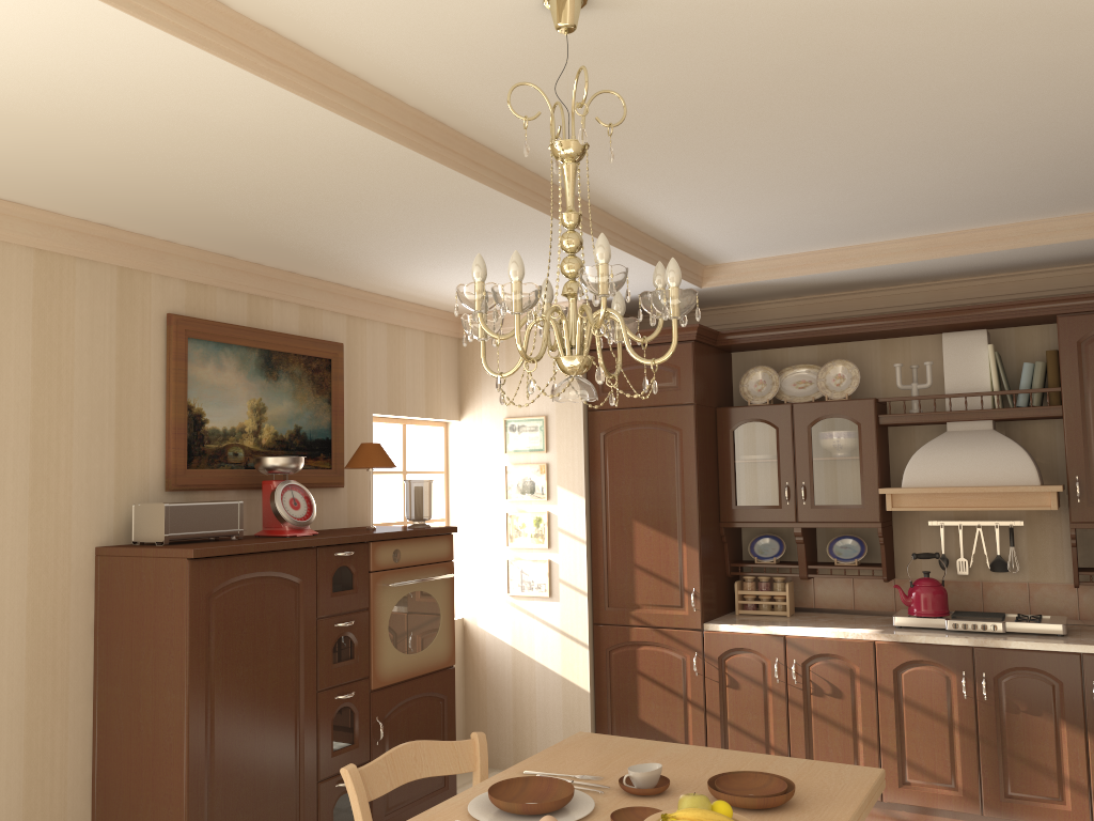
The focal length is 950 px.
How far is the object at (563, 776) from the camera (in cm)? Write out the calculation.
Edges: (523, 773), (601, 779)
Physical span ≈ 20.5 cm
Span in the image = √((601 - 523)² + (779 - 773)²) = 78 px
Depth = focal length × physical span / span in the image = 950 × 20.5 / 78 = 249.7 cm
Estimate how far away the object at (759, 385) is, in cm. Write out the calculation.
Edges: (739, 385), (779, 385)
Physical span ≈ 21.3 cm
Span in the image = 779 - 739 = 40 px
Depth = focal length × physical span / span in the image = 950 × 21.3 / 40 = 505.9 cm
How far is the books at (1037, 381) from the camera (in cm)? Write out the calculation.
Edges: (1040, 361), (1035, 406)
Physical span ≈ 21.4 cm
Span in the image = √((1040 - 1035)² + (406 - 361)²) = 45 px
Depth = focal length × physical span / span in the image = 950 × 21.4 / 45 = 451.8 cm
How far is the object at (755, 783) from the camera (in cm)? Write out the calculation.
Edges: (708, 782), (793, 785)
Physical span ≈ 20.2 cm
Span in the image = √((793 - 708)² + (785 - 782)²) = 85 px
Depth = focal length × physical span / span in the image = 950 × 20.2 / 85 = 225.8 cm
